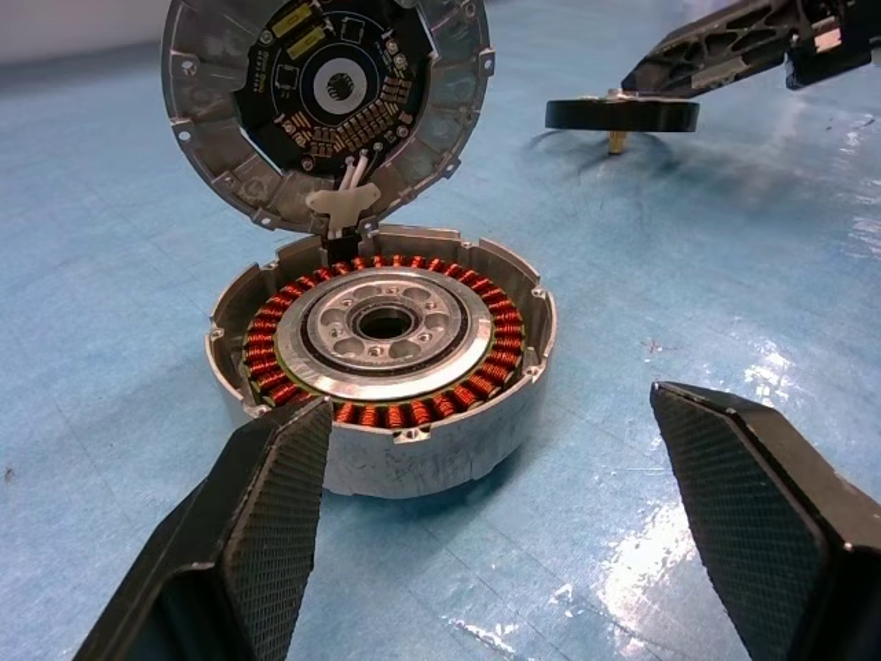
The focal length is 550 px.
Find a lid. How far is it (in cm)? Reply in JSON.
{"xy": [292, 95], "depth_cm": 14.3}
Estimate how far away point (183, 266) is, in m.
0.216
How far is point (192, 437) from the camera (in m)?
0.154
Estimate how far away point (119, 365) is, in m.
0.174
